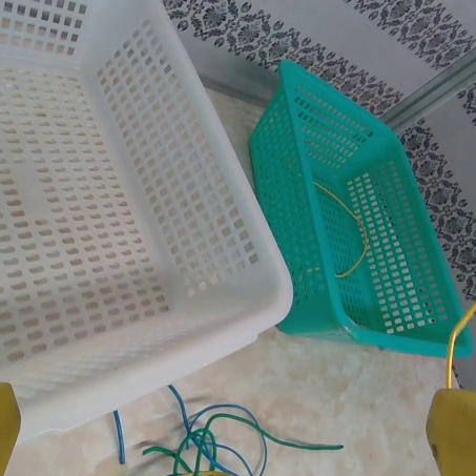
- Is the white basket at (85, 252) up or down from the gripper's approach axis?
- It's down.
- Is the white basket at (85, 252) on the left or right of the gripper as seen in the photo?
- Left.
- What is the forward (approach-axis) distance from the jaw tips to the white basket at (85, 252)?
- The white basket at (85, 252) is 23.4 centimeters ahead.
